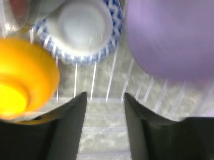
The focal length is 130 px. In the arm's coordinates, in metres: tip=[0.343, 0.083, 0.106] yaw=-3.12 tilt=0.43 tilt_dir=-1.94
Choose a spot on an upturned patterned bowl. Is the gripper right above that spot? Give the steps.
Upturned patterned bowl: pixel (83, 30)
Where the gripper would land: (98, 65)
Offset right in the image ≈ -0.018 m
Offset up in the image ≈ 0.068 m
Image right, in the arm's axes = (cos(yaw), sin(yaw)) = (cos(-3.12), sin(-3.12)) = (-1.000, -0.022)
Image up, in the arm's axes = (-sin(yaw), cos(yaw)) = (0.022, -1.000)
Move = offset right × image right + offset up × image up = -0.018 × (-1.000, -0.022) + 0.068 × (0.022, -1.000) = (0.019, -0.068) m
Target = tip + move = (0.343, 0.083) + (0.019, -0.068) = (0.362, 0.015) m
Distance to move = √(0.019² + (-0.068)²) = 0.071 m
Lined up (within 0.02 m)? 0.071 ≥ 0.02, so no
